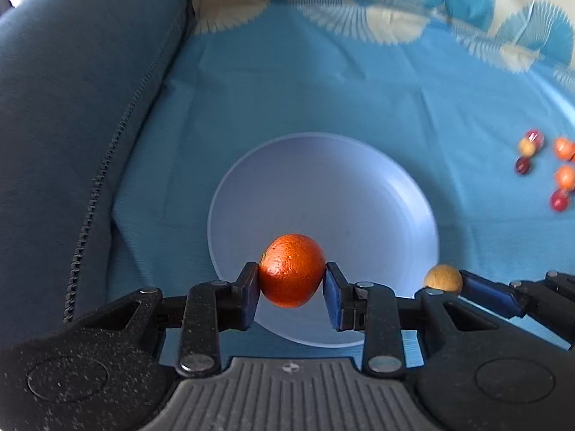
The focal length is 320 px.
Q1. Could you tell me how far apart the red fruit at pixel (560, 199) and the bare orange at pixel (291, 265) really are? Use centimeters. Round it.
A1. ~40 centimeters

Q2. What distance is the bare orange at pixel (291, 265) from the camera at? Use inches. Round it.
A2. 5 inches, roughly.

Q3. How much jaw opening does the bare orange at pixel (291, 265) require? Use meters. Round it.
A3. Around 0.03 meters across.

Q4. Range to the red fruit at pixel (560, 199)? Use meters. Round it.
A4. That's 0.32 meters.

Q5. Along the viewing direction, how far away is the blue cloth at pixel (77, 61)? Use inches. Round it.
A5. It's about 8 inches away.

